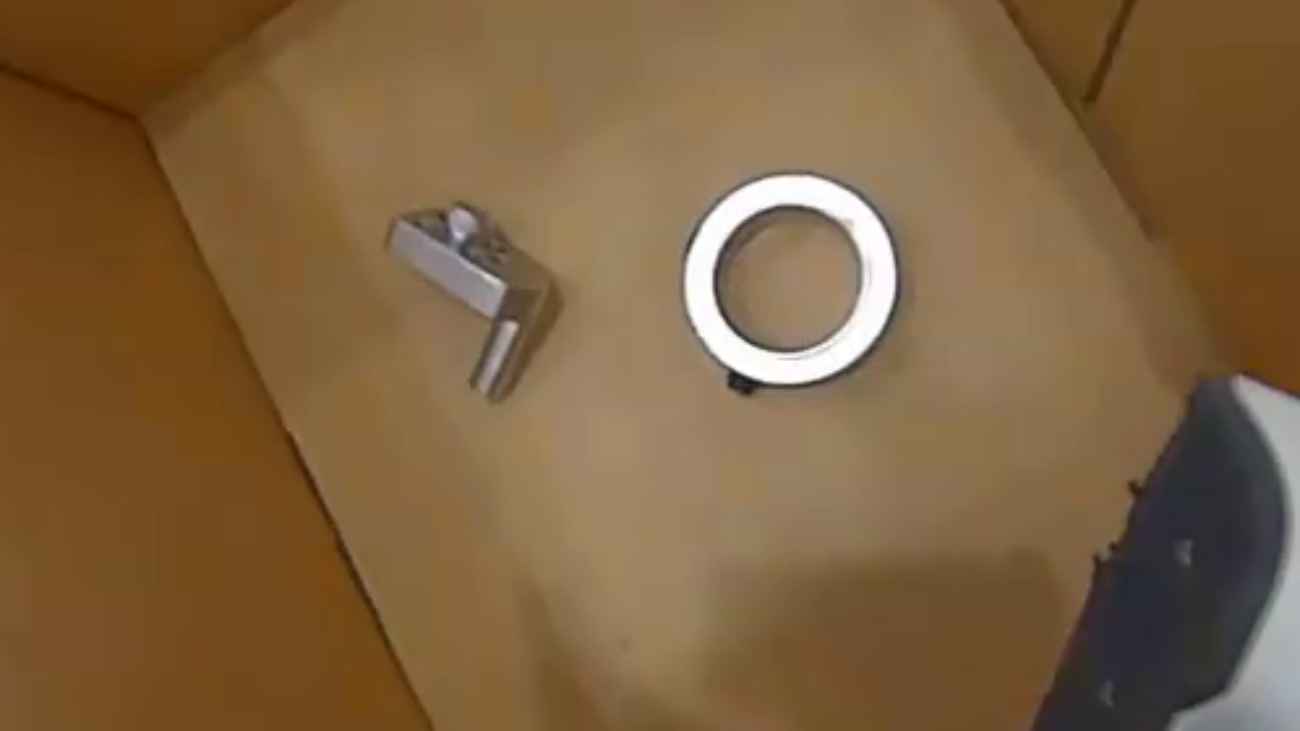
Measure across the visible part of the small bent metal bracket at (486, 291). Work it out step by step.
Real span ≈ 4.7 cm
Endpoints: (434, 207), (529, 361)
Span in pixels = √((529 − 434)² + (361 − 207)²) = 181 px
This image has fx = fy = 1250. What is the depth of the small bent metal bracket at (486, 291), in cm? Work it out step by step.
Depth = focal length × real span ÷ span in pixels = 1250 × 4.7 ÷ 181 = 32.5 cm
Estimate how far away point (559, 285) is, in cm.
33.0
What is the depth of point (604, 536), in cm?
32.5
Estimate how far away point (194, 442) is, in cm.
31.2
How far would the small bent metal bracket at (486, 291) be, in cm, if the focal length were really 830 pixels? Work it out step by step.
Depth = focal length × real span ÷ span in pixels = 830 × 4.7 ÷ 181 = 21.6 cm
